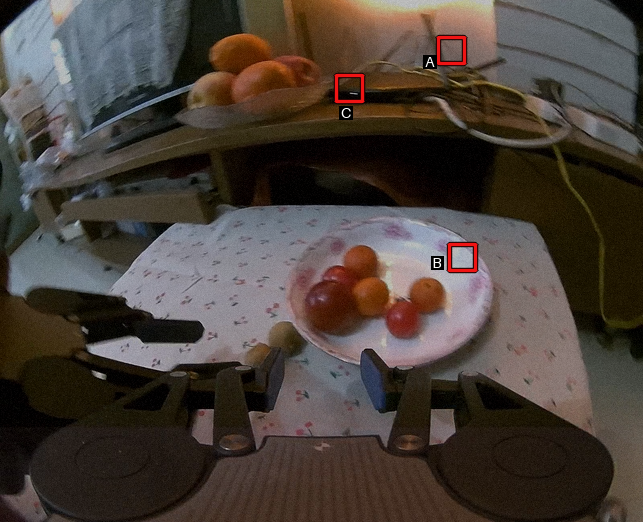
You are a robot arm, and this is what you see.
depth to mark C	16 inches.
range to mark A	18 inches.
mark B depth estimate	11 inches.
